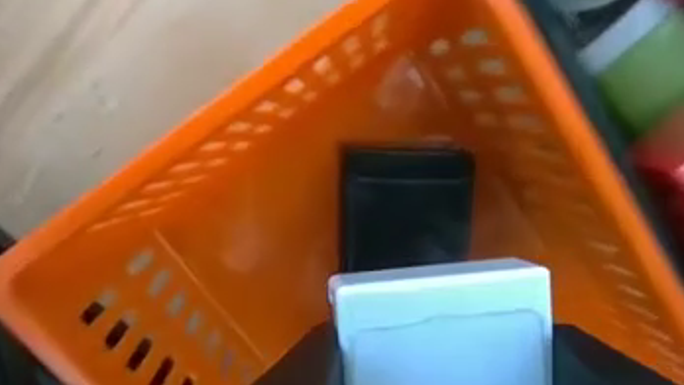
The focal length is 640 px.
### I need to know: is point (217, 382) nearer the camera than point (529, 346) is? Answer in JSON.
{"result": false}

### Could you tell me how far apart point (203, 32) and point (376, 301) really are in centimeters? Answer in JSON.
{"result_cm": 10.7}

### Please determine how far apart point (549, 211) and point (529, 346) are. Measure in centimeters. Answer in JSON.
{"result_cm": 7.7}

### How much extra depth does point (203, 32) have over point (376, 301) in centimeters? Answer in JSON.
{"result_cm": 8.0}

### How far is point (36, 22) from me, looking through this camera in centimeters? Answer in JSON.
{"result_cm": 17.2}

### What is the distance between point (622, 87) and point (217, 382), measured point to point in centimeters? Answer in JSON.
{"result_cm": 12.6}

### In this picture, how far from the camera is point (622, 87) in centimeters? Answer in JSON.
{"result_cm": 14.6}

